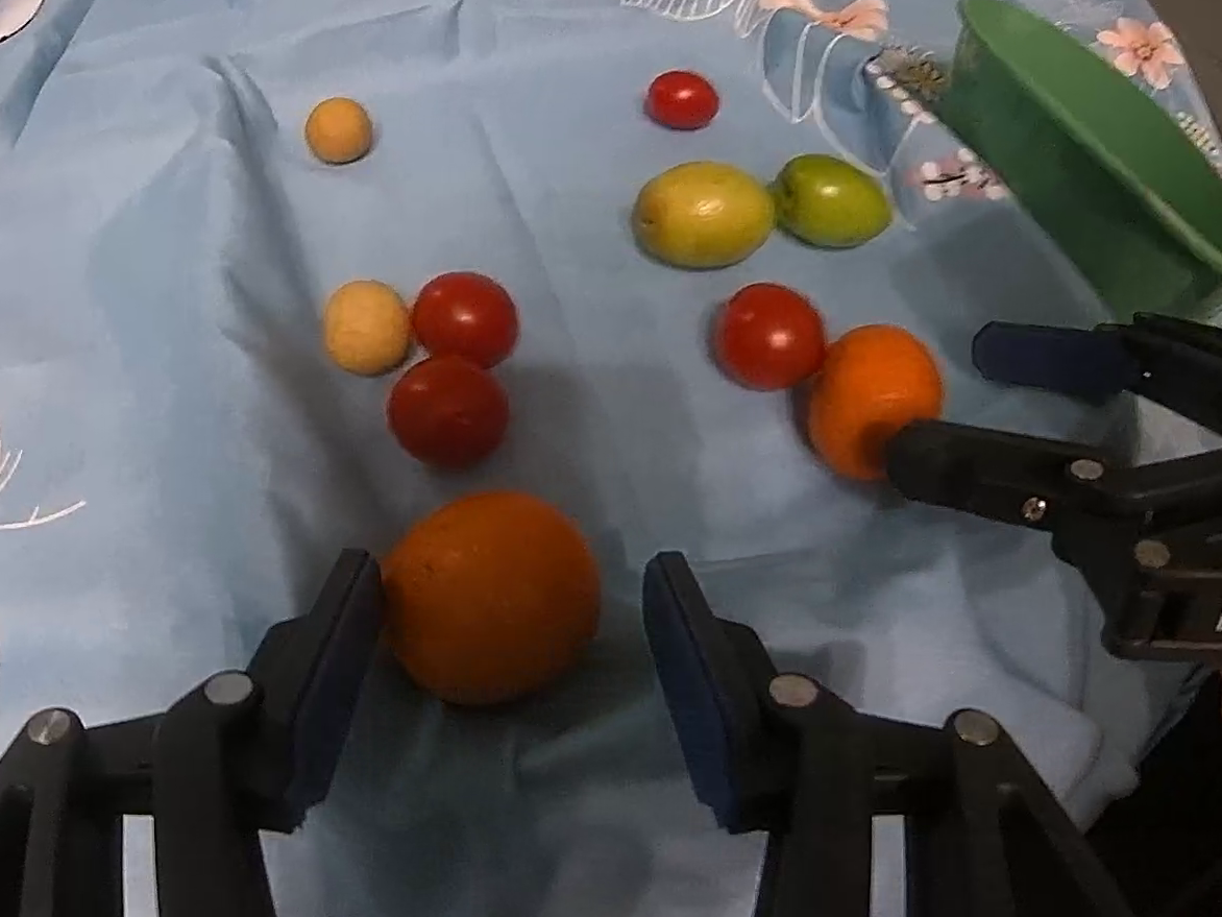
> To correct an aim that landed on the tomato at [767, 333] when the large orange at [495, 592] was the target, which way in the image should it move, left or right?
left
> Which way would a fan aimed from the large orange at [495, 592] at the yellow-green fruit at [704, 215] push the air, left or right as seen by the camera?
right
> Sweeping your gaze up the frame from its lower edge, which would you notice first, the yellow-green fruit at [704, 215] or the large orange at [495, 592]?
the large orange
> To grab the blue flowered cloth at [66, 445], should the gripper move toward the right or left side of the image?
left
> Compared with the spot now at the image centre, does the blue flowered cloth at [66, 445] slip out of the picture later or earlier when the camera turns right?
earlier
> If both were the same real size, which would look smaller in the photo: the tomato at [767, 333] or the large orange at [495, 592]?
the tomato
